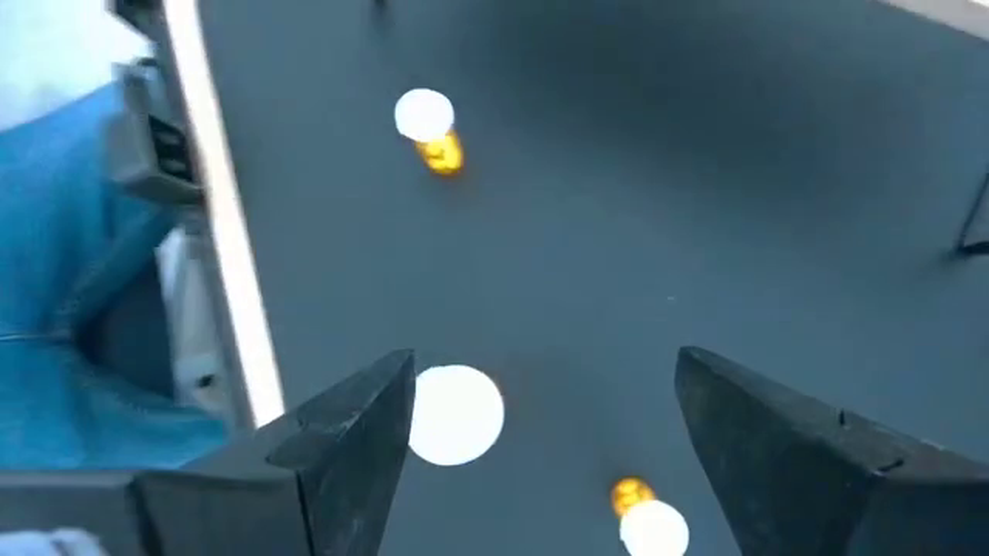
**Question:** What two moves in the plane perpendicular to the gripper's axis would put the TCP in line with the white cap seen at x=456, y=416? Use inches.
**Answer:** 1.2 inches left, 3.4 inches down.

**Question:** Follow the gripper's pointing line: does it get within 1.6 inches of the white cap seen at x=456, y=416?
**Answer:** No.

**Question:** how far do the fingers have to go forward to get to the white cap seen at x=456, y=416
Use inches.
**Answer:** About 4.0 inches.

